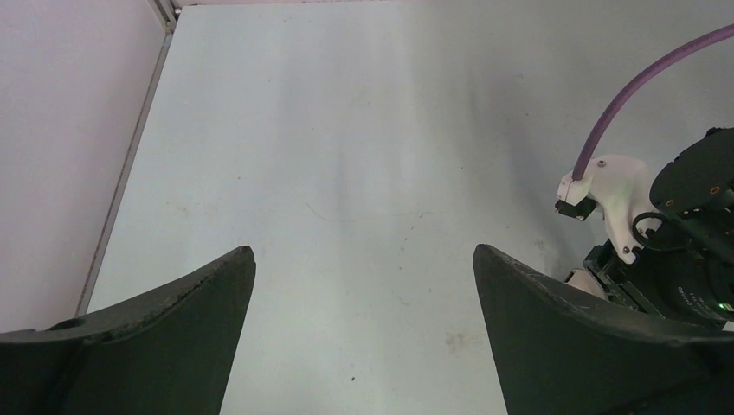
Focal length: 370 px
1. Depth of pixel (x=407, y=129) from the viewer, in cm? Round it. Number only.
49
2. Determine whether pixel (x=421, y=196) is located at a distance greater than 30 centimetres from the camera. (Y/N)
Y
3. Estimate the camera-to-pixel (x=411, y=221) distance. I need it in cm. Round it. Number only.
43
